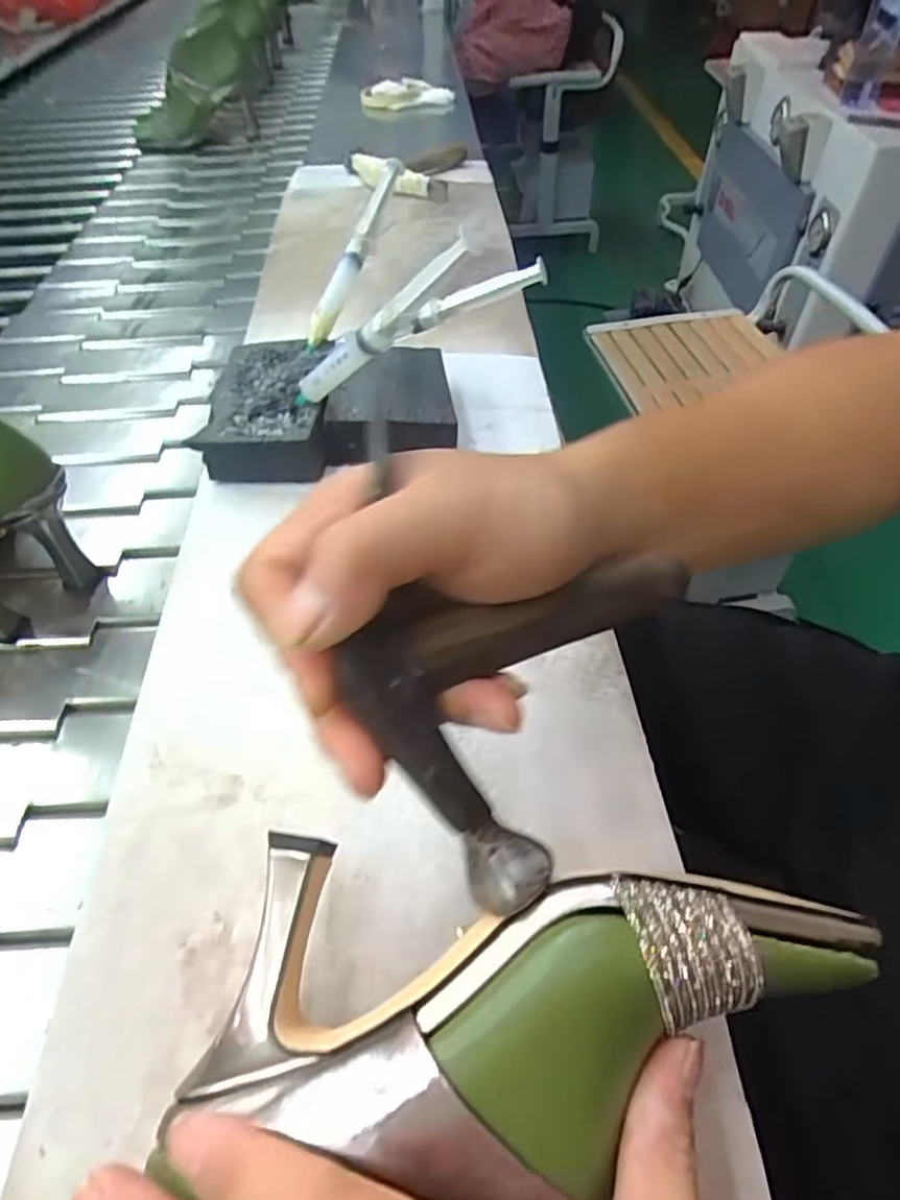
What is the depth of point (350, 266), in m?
0.478
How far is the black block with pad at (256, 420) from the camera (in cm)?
44.8
